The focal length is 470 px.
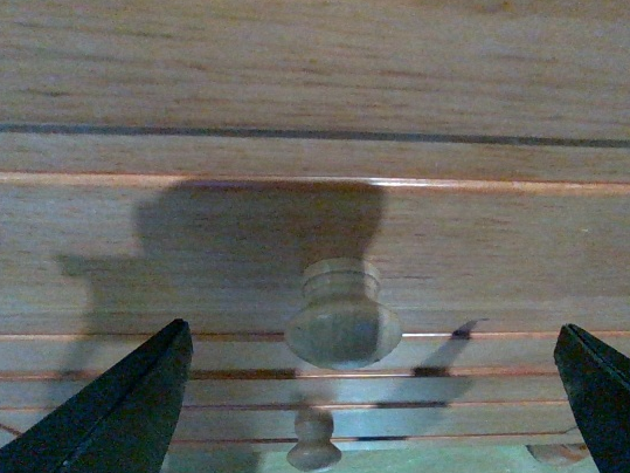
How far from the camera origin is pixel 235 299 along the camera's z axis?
0.351 feet

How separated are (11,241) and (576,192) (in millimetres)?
102

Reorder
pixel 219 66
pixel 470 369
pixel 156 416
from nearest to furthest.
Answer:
pixel 219 66
pixel 156 416
pixel 470 369

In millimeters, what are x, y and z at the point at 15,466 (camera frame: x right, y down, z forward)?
(-39, 30, 61)

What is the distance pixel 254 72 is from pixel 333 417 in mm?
177

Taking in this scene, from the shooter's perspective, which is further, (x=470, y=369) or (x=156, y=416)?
(x=470, y=369)

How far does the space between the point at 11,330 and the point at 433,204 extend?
112 millimetres

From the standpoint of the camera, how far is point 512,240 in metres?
0.09

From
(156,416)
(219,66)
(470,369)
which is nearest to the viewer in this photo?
(219,66)

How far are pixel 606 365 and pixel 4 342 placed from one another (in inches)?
5.75

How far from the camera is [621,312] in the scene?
0.12 m

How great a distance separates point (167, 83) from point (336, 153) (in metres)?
0.03

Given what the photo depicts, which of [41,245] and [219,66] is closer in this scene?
[219,66]

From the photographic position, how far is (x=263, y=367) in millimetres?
151

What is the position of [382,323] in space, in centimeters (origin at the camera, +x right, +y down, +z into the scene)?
(1.3, 1.7, 9.0)

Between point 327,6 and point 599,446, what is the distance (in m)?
0.09

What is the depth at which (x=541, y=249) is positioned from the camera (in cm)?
9.3

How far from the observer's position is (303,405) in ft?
0.63

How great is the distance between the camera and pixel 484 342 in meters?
0.14

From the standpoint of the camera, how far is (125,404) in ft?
0.24

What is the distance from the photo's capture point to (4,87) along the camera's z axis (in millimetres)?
63

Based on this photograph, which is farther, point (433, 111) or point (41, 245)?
point (41, 245)

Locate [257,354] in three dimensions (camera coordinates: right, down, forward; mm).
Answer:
(-17, 35, 141)
